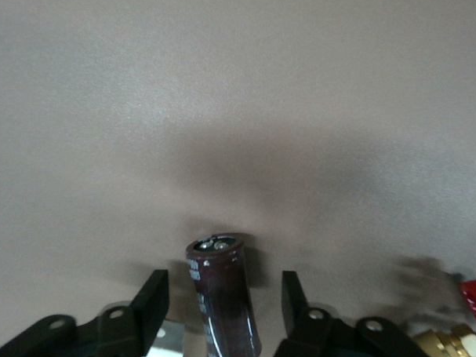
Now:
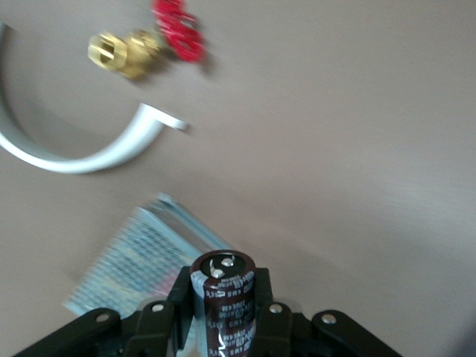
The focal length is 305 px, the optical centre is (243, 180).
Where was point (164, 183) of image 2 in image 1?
out of view
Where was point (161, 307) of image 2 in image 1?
on the gripper
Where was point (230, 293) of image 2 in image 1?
moved
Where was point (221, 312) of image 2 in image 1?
moved
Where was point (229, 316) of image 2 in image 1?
moved
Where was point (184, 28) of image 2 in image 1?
out of view
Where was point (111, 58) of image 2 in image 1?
out of view
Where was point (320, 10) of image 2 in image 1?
out of view
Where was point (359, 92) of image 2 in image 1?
out of view
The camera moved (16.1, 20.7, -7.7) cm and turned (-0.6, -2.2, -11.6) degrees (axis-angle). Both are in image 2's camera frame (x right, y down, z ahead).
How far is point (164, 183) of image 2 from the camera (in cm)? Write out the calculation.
Match in image 1: out of view, so can't triangulate
Estimated depth ≈ 26.5 cm
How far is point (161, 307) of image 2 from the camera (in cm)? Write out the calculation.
Match in image 1: it moves with the camera, so can't triangulate
Estimated depth ≈ 11.8 cm
